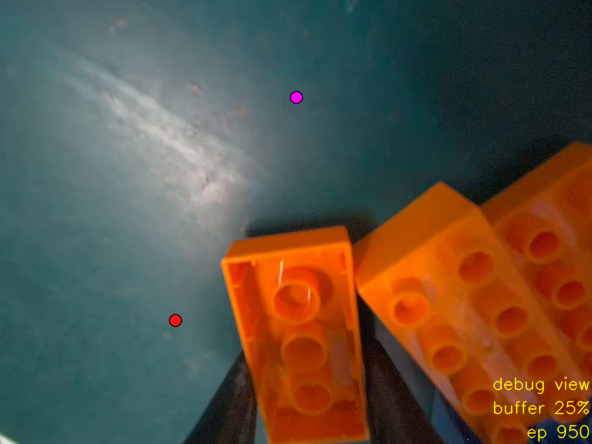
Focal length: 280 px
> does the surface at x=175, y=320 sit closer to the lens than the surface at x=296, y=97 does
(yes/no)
no
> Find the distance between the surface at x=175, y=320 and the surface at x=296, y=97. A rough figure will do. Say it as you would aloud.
seventy-seven millimetres
